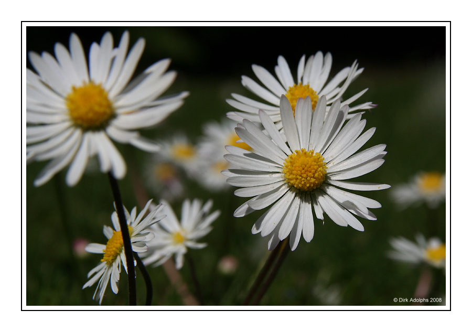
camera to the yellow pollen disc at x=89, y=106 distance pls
8.3 cm.

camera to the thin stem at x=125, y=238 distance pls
8.4 cm.

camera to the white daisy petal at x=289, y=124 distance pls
9.3 cm.

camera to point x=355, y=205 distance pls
8.9 cm.

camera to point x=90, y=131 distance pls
8.4 cm.

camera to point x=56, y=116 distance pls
8.7 cm.

